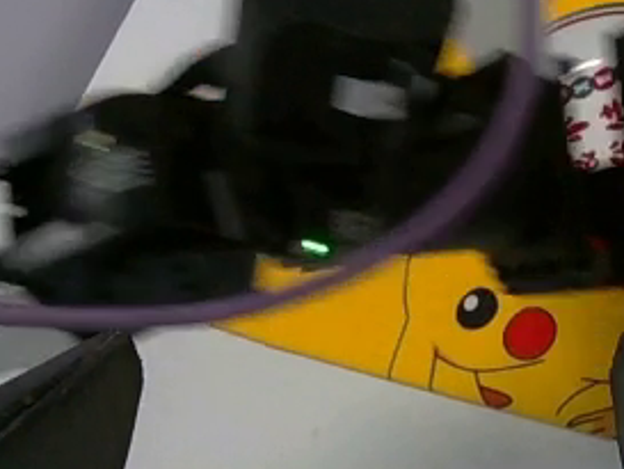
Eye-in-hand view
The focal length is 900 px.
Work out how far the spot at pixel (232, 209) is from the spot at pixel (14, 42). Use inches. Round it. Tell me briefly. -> It comes to 29 inches.
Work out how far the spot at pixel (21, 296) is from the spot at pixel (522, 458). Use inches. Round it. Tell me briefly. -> It comes to 13 inches.
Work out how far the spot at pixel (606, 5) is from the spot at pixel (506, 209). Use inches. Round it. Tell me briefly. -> It comes to 14 inches.
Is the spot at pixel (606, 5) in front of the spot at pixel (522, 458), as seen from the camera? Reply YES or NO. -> NO
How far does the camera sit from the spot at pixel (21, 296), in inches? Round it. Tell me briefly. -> Its depth is about 12 inches.
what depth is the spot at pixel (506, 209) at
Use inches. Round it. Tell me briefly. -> It's about 13 inches away.
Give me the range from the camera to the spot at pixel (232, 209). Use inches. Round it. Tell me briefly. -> 12 inches.
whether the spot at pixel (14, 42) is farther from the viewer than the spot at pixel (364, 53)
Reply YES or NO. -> YES
